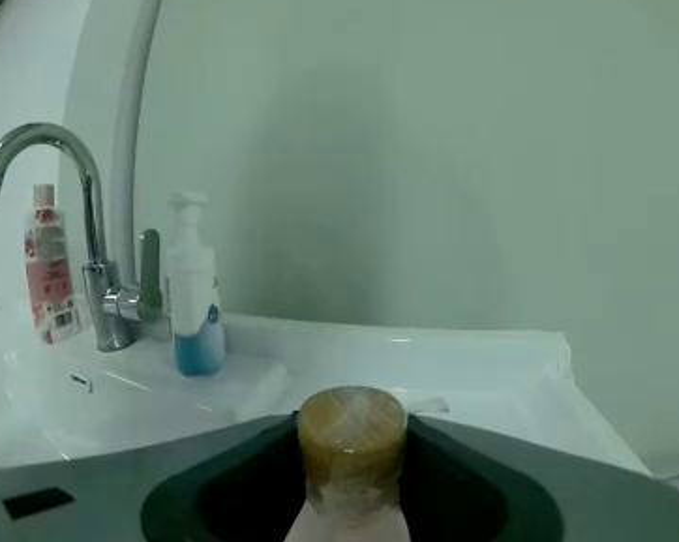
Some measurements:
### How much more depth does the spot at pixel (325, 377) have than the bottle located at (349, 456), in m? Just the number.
0.180

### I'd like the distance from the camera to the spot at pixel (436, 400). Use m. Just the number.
0.228

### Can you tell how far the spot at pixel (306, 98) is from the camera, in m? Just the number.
0.408

